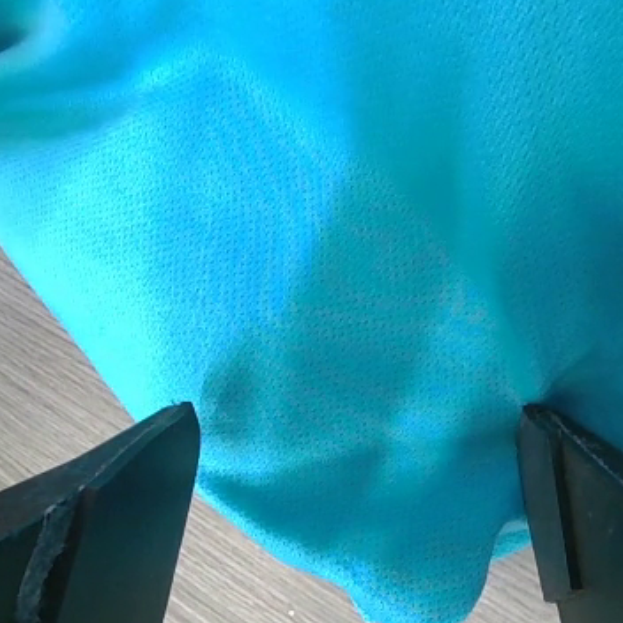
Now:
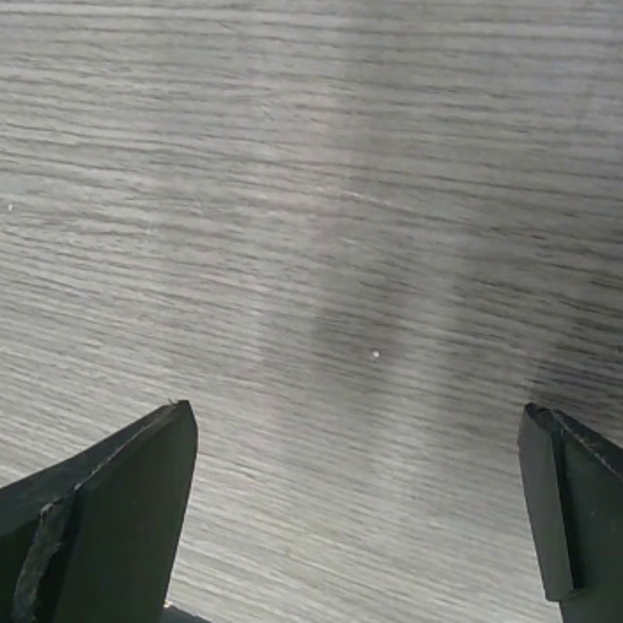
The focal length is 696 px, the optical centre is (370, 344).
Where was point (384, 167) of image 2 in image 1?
out of view
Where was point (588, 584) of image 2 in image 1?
on the gripper
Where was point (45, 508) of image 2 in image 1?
on the gripper
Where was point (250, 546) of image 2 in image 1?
out of view
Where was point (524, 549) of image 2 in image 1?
out of view
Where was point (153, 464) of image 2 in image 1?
on the gripper
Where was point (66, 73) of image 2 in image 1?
hidden
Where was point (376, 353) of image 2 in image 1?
out of view
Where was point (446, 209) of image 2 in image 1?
out of view
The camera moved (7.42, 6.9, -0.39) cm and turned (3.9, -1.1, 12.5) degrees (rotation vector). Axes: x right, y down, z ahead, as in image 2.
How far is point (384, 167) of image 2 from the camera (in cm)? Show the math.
In image 1: out of view, so can't triangulate
Depth ≈ 14.7 cm
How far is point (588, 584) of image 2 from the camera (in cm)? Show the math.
In image 1: it moves with the camera, so can't triangulate
Depth ≈ 11.4 cm
